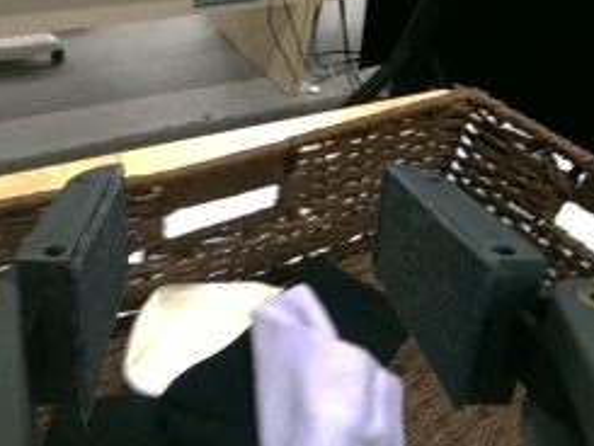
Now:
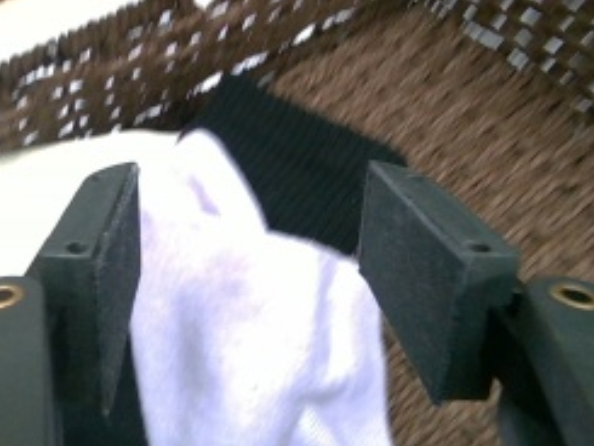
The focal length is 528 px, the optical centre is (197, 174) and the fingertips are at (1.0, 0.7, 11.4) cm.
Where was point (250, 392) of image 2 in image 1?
[330, 424]
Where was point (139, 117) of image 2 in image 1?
[251, 275]
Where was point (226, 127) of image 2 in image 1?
[313, 285]
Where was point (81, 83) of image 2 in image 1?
[231, 249]
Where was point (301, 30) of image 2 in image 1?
[354, 235]
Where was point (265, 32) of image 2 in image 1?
[334, 234]
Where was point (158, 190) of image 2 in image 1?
[278, 312]
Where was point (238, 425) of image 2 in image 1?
[322, 442]
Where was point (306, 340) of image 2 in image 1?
[360, 404]
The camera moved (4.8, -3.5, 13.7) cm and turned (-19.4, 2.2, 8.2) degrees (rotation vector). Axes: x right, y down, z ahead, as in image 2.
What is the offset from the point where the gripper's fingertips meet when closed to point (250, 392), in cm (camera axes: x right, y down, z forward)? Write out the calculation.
Same point in image 1: (330, 424)
Lens distortion: small
Without the rotation = (330, 424) rotated by (19.4, -2.2, -8.2) degrees = (317, 211)
Parallax in y = 211 - 392 = -181 px
Pixels from centre = 211 - 174 = 37 px
Depth = (focal length * move down - pixels from centre * move ahead) / parallax = (528 * (-3.5) - 37 * 13.7) / (-181) = (-1848 - 506.9) / (-181) = -2354.9 / (-181) = 13.0 cm
Right of the camera = (x - centre x) * depth / focal length = (250 - 197) * 13.0 / 528 = 1.3 cm
Down from the camera = (y - centre y) * depth / focal length = (392 - 174) * 13.0 / 528 = 5.4 cm
From the fingertips = (right, down, depth) - fingertips = (1.3, 5.4, 13.0) - (1.0, 0.7, 11.4) = (0.3, 4.7, 1.6) cm
Between the fingers? no
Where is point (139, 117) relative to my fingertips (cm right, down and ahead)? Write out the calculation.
Same point in image 1: (251, 275)
Lens distortion: small
Without the rotation = (251, 275) rotated by (19.4, -2.2, -8.2) degrees = (231, 88)
Parallax in x = 231 - 139 = 92 px
Pixels from centre = 231 - 197 = 34 px
Depth = (focal length * move right - pixels from centre * move ahead) / parallax = (528 * 4.8 - 34 * 13.7) / 92 = (2534.4 - 465.8) / 92 = 2068.6 / 92 = 22.5 cm
Right of the camera = (x - centre x) * depth / focal length = (139 - 197) * 22.5 / 528 = -2.5 cm
Down from the camera = (y - centre y) * depth / focal length = (117 - 174) * 22.5 / 528 = -2.4 cm
From the fingertips = (right, down, depth) - fingertips = (-2.5, -2.4, 22.5) - (1.0, 0.7, 11.4) = (-3.5, -3.1, 11.1) cm
Between the fingers? no
